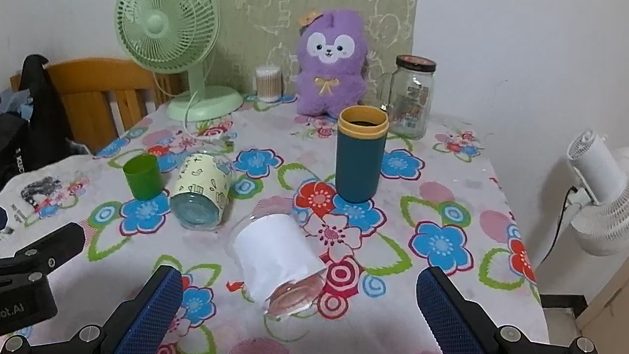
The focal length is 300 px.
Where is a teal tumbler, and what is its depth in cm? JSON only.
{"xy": [363, 125], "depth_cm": 35.5}
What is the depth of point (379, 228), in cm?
34.7
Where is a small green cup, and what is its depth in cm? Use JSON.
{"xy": [143, 177], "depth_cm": 36.7}
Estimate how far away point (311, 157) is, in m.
0.472
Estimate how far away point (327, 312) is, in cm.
25.9
